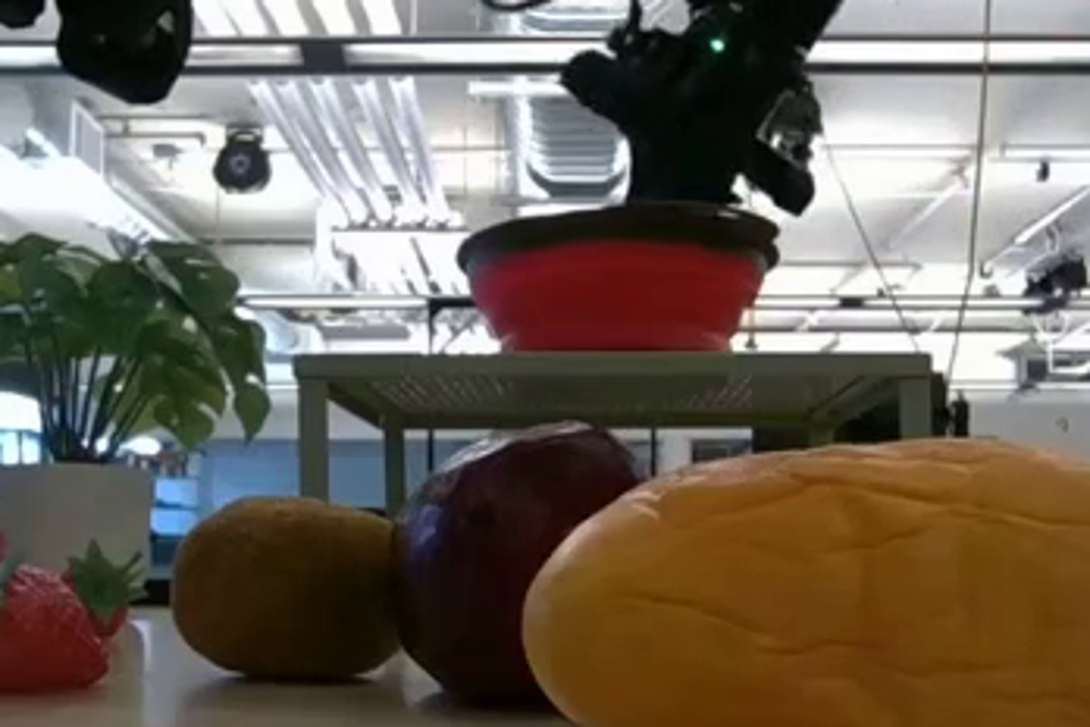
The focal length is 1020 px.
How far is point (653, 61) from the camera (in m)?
0.603
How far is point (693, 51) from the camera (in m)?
0.600
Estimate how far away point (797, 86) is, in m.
0.581
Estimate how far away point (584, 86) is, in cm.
54.6
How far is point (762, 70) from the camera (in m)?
0.559
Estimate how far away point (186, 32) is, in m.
0.429
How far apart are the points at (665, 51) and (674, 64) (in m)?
0.016
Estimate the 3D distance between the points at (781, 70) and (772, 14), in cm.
3.0
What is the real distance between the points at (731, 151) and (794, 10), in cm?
9.1
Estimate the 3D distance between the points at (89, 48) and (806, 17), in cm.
36.2
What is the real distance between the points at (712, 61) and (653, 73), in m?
0.048
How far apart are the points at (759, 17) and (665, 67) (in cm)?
6.2
